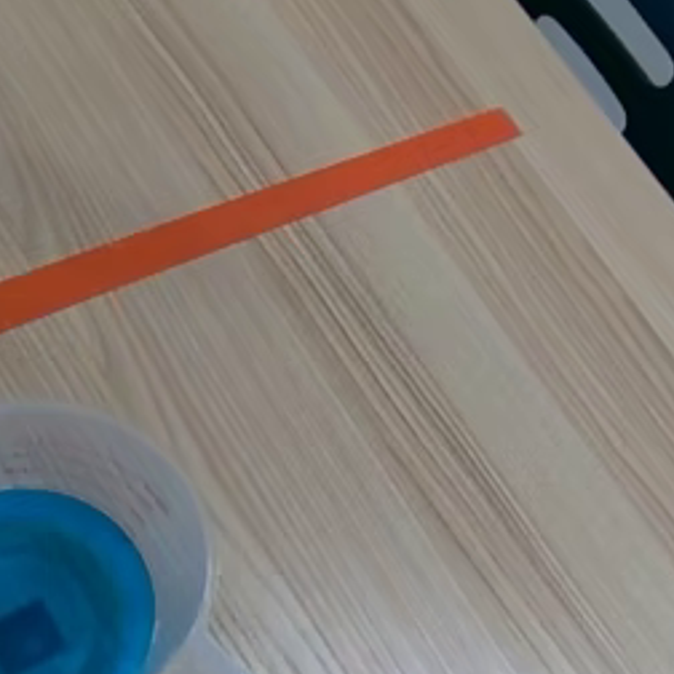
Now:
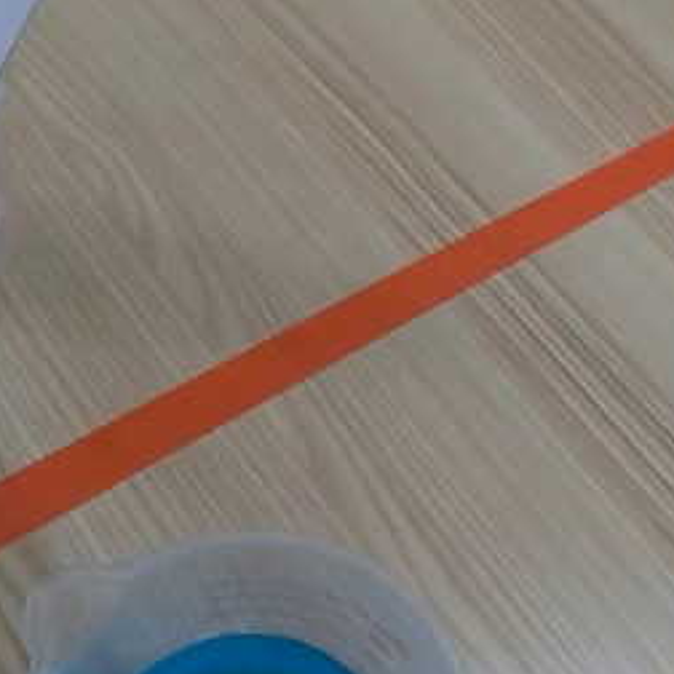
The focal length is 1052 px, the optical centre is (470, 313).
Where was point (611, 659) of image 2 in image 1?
[334, 546]
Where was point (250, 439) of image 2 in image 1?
[52, 337]
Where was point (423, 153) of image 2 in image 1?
[237, 112]
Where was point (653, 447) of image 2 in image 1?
[395, 385]
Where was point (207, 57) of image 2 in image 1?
out of view
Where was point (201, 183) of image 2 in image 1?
[33, 108]
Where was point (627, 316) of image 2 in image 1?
[390, 276]
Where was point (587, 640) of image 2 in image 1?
[317, 530]
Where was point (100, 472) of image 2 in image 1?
out of view
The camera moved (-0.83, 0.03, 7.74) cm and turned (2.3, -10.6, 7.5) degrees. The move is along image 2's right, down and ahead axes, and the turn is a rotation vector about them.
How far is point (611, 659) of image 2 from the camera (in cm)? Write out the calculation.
Same point in image 1: (334, 546)
Lens distortion: small
With the camera's turn undone = (334, 546) rotated by (-2.3, 10.6, -7.5) degrees = (563, 593)
Disparity in y = 593 - 659 = -66 px
Pixels from centre = 593 - 313 = 280 px
Depth = (focal length · move down - pixels from centre · move ahead) / disparity = (1052 · 0.03 - 280 · 7.74) / (-66) = (31.56 - 2167.2) / (-66) = -2135.64 / (-66) = 32.4 cm
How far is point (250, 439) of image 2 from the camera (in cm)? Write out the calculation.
Same point in image 1: (52, 337)
Lens distortion: small
With the camera's turn undone = (52, 337) rotated by (-2.3, 10.6, -7.5) degrees = (272, 416)
Disparity in y = 416 - 439 = -23 px
Pixels from centre = 416 - 313 = 103 px
Depth = (focal length · move down - pixels from centre · move ahead) / disparity = (1052 · 0.03 - 103 · 7.74) / (-23) = (31.56 - 797.22) / (-23) = -765.66 / (-23) = 33.3 cm
